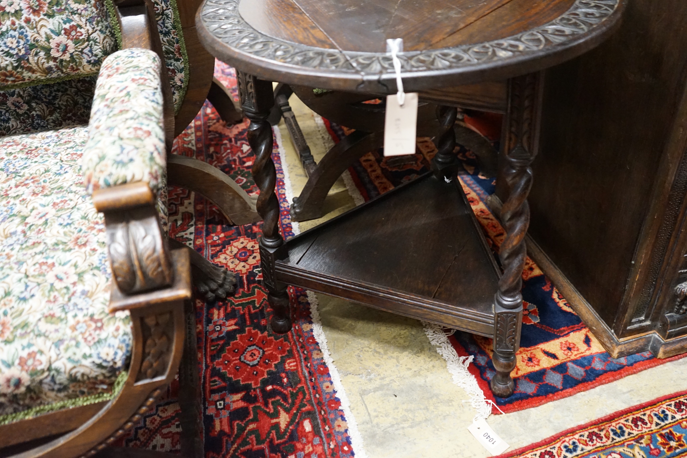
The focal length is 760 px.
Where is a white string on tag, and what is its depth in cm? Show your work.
Position in the image: (394, 58)
Opposite edges: (393, 38), (402, 106)
Apparent size = sqrt((402 - 393)**2 + (106 - 38)**2) = 69 px
Actual size ~ 10.0 cm
Depth = focal length * actual size / apparent size = 760 * 10.0 / 69 = 110.1 cm
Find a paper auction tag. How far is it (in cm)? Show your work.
Position in the image: (400, 125)
Opposite edges: (396, 155), (406, 93)
Apparent size = sqrt((406 - 396)**2 + (155 - 93)**2) = 63 px
Actual size ~ 9.4 cm
Depth = focal length * actual size / apparent size = 760 * 9.4 / 63 = 113.4 cm
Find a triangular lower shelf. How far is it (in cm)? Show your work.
Position in the image: (403, 257)
Opposite edges: (283, 247), (497, 268)
Apparent size = sqrt((497 - 283)**2 + (268 - 247)**2) = 215 px
Actual size ~ 43.1 cm
Depth = focal length * actual size / apparent size = 760 * 43.1 / 215 = 152.4 cm
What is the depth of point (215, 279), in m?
1.695
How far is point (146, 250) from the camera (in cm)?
98.6
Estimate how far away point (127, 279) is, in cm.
98.7
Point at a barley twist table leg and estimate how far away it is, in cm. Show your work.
Position in the image: (268, 197)
Opposite edges: (251, 75), (280, 333)
Apparent size = sqrt((280 - 251)**2 + (333 - 75)**2) = 260 px
Actual size ~ 49.2 cm
Depth = focal length * actual size / apparent size = 760 * 49.2 / 260 = 143.8 cm
